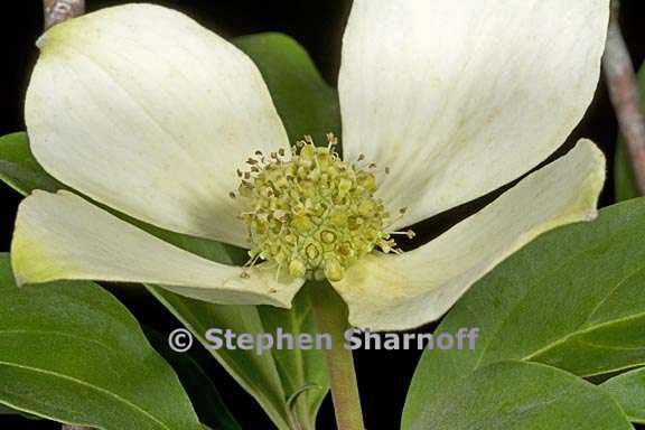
If you stretched a string from the shaded leaf at pixel column 295, row 85 straight to the point at column 91, row 35, how long would it be? No need to be exact. 4 centimeters
Range to the shaded leaf at pixel column 295, row 85? No need to be exact. 25 centimeters
What depth would a depth sensor at the camera report for the point at column 634, row 305? No need to be exact. 20 centimeters
